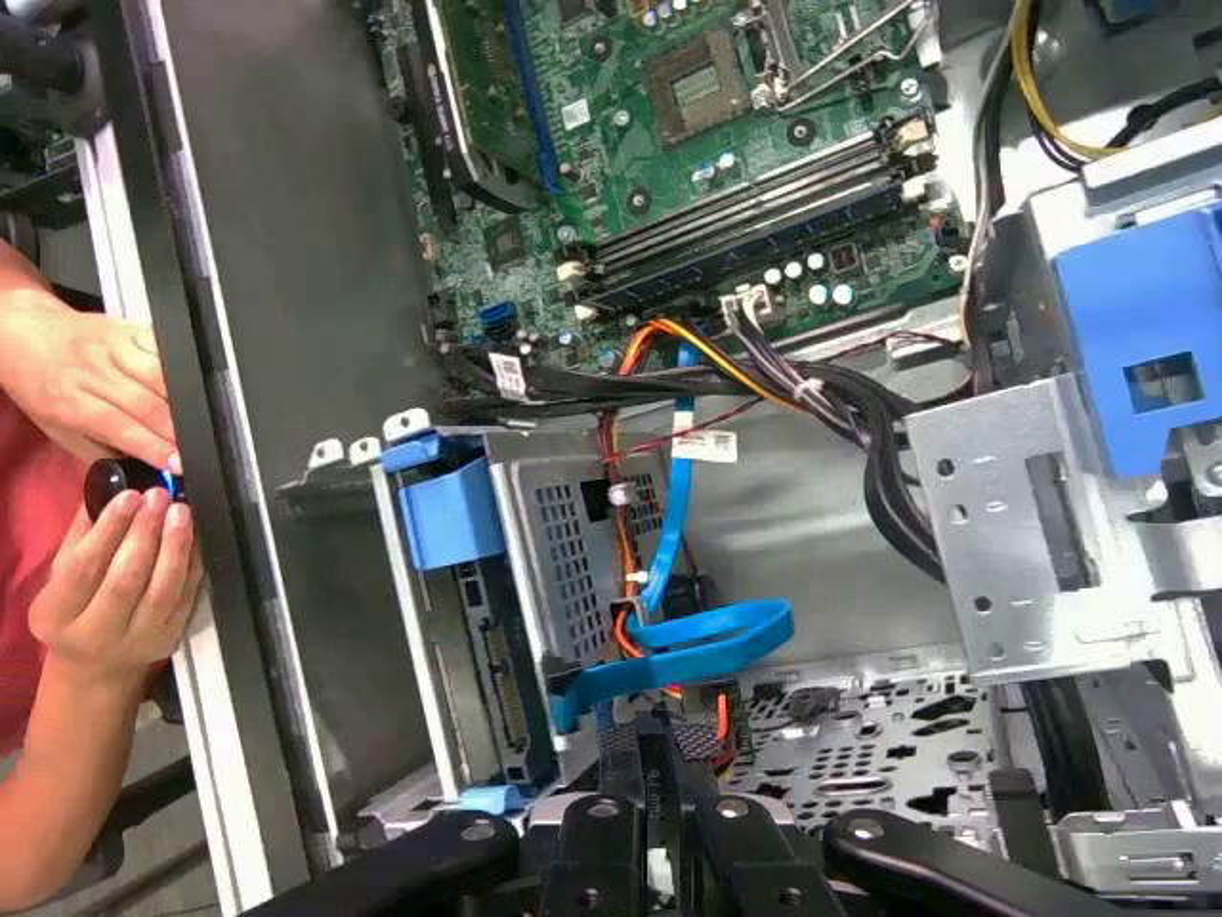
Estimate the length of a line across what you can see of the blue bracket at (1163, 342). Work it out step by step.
True size ≈ 3.6 cm
Edges: (1135, 227), (1184, 426)
Size in the image = √((1184 − 1135)² + (426 − 227)²) = 205 px
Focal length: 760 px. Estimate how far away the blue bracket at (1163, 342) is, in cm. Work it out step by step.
Depth = focal length × true size / size in the image = 760 × 3.6 / 205 = 13.3 cm
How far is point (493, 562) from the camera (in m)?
0.230
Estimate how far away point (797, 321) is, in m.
0.310
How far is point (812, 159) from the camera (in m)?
0.299
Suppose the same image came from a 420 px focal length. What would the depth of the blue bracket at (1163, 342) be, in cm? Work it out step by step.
Depth = focal length × true size / size in the image = 420 × 3.6 / 205 = 7.4 cm
